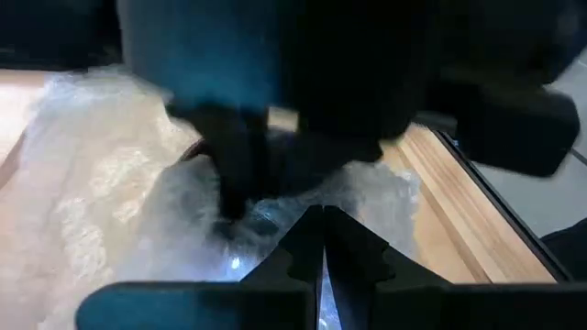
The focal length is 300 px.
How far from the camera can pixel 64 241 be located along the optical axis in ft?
0.663

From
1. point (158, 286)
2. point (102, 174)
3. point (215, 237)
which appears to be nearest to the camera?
point (158, 286)

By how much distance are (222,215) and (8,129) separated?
257 mm

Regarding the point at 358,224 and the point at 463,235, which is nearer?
the point at 358,224

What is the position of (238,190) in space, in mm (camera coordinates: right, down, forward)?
(-23, 9, 118)

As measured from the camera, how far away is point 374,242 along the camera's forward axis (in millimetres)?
75

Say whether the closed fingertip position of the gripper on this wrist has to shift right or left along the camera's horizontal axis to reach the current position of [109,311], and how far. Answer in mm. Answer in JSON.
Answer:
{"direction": "left", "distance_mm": 32}

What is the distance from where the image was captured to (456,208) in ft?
0.955

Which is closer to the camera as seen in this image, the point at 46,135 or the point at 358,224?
the point at 358,224

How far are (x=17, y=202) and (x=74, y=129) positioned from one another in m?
0.078

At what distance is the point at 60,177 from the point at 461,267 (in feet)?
1.098

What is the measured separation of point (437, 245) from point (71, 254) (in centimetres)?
27.9

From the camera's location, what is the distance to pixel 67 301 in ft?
0.584

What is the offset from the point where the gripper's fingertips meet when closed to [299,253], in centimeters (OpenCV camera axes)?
(-0.9, 0.1, -4.0)

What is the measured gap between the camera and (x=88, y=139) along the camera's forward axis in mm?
261

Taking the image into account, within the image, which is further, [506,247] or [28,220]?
[506,247]

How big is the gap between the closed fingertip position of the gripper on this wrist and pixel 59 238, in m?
0.200

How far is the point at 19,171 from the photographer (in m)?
0.233

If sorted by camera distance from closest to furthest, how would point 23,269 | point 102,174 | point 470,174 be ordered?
point 23,269, point 102,174, point 470,174

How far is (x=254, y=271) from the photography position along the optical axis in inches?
2.40

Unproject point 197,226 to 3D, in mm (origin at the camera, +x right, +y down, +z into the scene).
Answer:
(-45, 26, 135)

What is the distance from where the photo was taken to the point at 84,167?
0.244 m

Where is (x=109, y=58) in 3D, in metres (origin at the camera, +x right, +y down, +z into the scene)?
(-0.061, -0.036, 0.097)

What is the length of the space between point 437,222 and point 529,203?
1.700 meters

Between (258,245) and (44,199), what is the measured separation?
0.195m

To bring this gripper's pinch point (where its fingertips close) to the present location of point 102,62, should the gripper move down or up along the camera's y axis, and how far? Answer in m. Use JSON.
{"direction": "up", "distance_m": 0.054}

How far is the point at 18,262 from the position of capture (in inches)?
7.39
